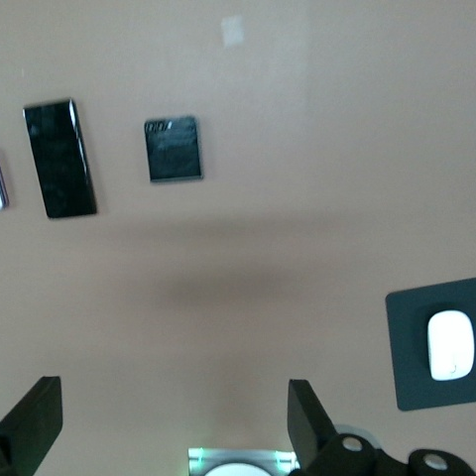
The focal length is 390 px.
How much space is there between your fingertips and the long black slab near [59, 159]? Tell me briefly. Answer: Around 43.9 cm, I'd say.
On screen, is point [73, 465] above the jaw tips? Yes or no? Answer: No.
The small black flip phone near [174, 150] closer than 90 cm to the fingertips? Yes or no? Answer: yes
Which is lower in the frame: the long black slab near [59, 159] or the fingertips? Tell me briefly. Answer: In the frame, the fingertips appear lower than the long black slab near [59, 159].
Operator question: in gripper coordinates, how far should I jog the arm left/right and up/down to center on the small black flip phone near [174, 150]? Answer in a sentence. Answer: Move the gripper 2.5 cm to the left and 15.3 cm up.
